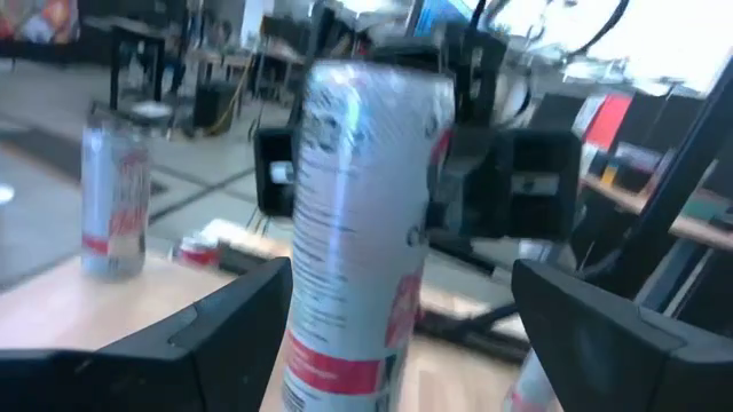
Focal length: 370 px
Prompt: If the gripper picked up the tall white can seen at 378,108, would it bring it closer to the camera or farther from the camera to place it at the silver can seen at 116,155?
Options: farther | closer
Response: farther

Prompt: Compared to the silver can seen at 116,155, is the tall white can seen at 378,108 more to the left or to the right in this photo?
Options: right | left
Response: right

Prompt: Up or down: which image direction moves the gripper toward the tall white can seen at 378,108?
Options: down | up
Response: up

